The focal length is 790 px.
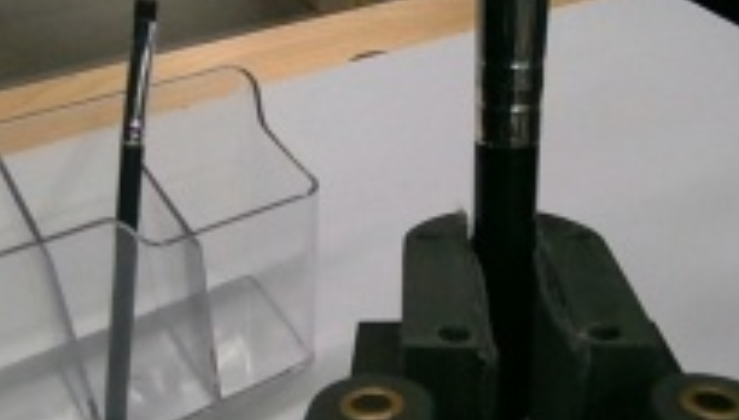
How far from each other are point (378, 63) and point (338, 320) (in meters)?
0.219

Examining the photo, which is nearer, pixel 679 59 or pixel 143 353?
pixel 143 353

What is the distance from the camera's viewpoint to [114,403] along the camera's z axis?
0.848 feet

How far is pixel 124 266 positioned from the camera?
0.227m

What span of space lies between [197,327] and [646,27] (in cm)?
43.0

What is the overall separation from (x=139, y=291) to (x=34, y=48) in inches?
64.36

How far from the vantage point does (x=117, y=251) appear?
22.2 cm

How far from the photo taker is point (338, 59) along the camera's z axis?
53.7cm

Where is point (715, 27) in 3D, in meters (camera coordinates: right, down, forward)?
(0.255, -0.134, 0.566)

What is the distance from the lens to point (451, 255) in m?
0.099

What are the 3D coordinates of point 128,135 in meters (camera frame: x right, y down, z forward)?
(-0.077, -0.024, 0.259)

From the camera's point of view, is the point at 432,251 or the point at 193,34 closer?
the point at 432,251

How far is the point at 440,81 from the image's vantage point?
0.482 m

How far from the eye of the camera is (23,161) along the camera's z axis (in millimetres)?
254

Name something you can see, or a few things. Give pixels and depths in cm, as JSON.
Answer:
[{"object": "thinner brush", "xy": [128, 197], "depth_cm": 26.2}, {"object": "holder", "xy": [74, 291], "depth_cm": 22.3}]

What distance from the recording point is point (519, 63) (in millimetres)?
90

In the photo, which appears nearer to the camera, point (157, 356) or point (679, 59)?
point (157, 356)

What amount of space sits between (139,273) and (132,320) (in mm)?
19
